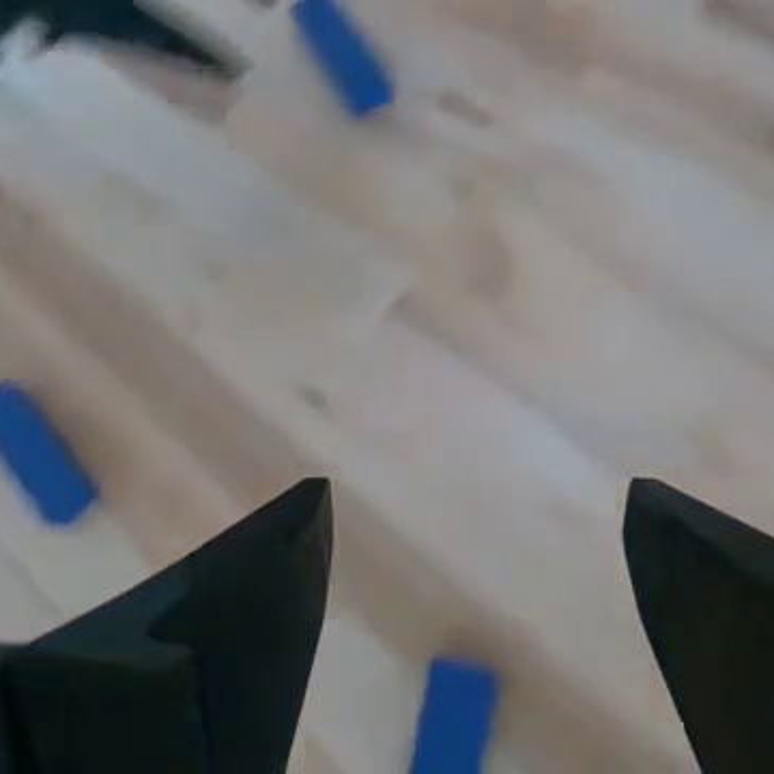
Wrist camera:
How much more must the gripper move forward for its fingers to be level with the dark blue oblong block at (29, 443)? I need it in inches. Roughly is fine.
Around 8 in to go.

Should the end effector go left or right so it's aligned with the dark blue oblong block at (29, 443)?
For the dark blue oblong block at (29, 443), it's left.

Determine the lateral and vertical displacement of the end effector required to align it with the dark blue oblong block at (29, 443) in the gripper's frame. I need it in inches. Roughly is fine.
The in-plane displacement from the gripper axis to the dark blue oblong block at (29, 443) amounts to 8 in left and 3 in down.

